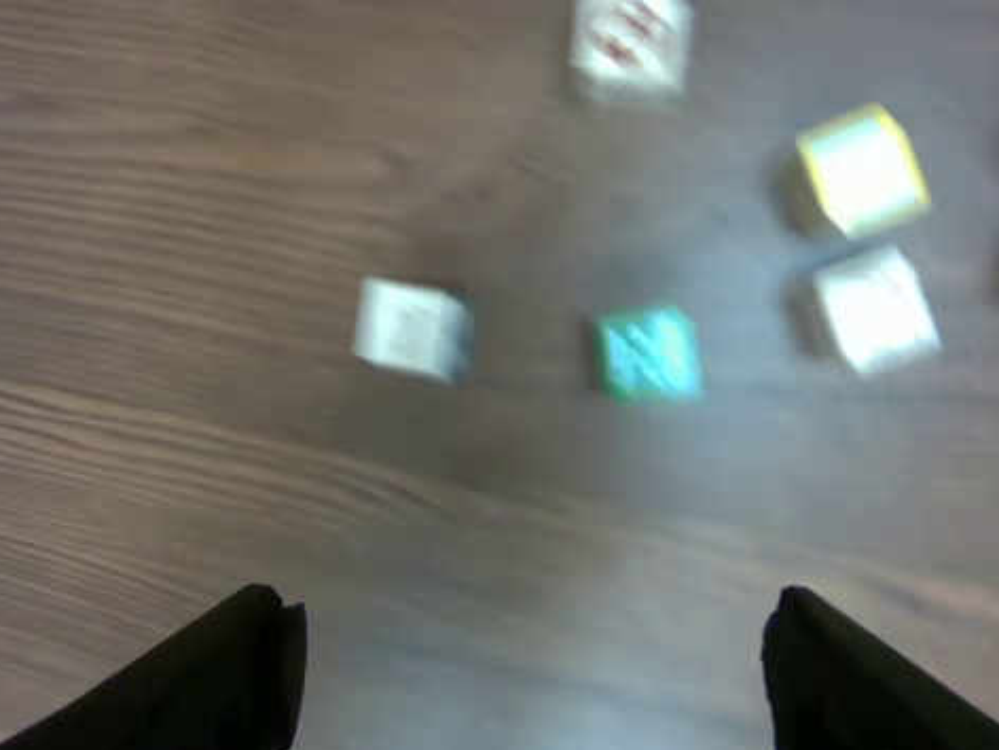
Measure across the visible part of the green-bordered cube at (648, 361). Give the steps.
True size ≈ 3.1 cm
Edges: (644, 309), (652, 398)
Size in the image = √((652 - 644)² + (398 - 309)²) = 89 px
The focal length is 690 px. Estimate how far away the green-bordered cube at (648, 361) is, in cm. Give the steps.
Distance from the camera = focal length × true size / size in the image = 690 × 3.1 / 89 = 24.0 cm
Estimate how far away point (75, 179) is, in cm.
28.8
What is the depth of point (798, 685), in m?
0.084
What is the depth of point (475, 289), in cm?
27.3
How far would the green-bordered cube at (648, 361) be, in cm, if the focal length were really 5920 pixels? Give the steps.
Distance from the camera = focal length × true size / size in the image = 5920 × 3.1 / 89 = 206.2 cm
